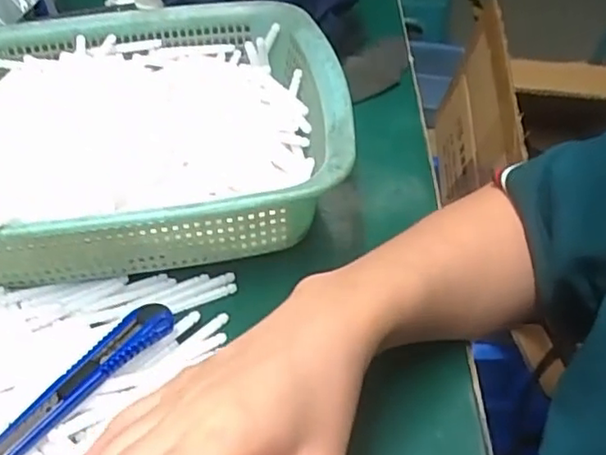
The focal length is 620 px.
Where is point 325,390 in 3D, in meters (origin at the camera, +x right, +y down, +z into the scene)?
(0.009, 0.065, 0.247)

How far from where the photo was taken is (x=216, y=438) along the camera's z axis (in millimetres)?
219

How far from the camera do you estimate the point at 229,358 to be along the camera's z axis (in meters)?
0.258

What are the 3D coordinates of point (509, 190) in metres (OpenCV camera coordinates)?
(0.117, -0.021, 0.360)

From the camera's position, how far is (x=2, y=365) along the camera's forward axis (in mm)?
342

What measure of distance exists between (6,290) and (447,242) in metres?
0.257

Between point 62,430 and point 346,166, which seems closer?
point 62,430

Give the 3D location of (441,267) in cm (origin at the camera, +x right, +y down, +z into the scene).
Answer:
(6.8, 2.0, 31.1)

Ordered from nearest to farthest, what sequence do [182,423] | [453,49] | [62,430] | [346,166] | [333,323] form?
[182,423], [333,323], [62,430], [346,166], [453,49]

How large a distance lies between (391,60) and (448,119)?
0.714 ft

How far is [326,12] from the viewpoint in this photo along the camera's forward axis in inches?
20.18

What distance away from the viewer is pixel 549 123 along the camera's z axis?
2.703 ft

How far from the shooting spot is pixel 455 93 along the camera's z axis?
29.54 inches

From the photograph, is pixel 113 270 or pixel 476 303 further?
pixel 113 270

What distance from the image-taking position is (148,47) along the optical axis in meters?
0.478

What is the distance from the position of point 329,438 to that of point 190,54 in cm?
33.3

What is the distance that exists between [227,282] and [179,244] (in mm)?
44

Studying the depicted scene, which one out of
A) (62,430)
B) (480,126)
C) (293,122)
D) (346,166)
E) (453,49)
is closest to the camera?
(62,430)

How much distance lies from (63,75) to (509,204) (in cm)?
31.2

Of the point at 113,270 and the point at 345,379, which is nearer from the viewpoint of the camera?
the point at 345,379

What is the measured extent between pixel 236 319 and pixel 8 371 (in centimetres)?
13.4

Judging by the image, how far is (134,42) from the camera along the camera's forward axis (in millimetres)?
475

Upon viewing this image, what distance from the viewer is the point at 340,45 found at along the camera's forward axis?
0.541 meters
